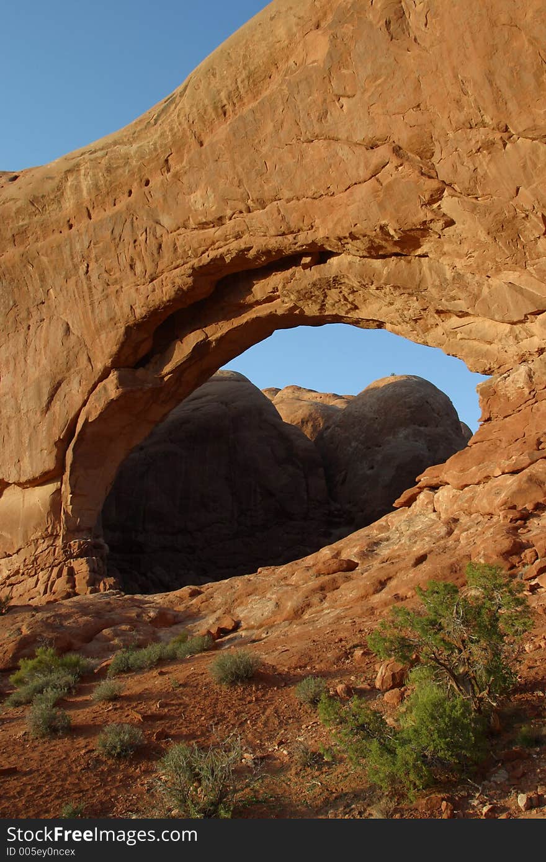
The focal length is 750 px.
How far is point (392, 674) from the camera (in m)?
6.906
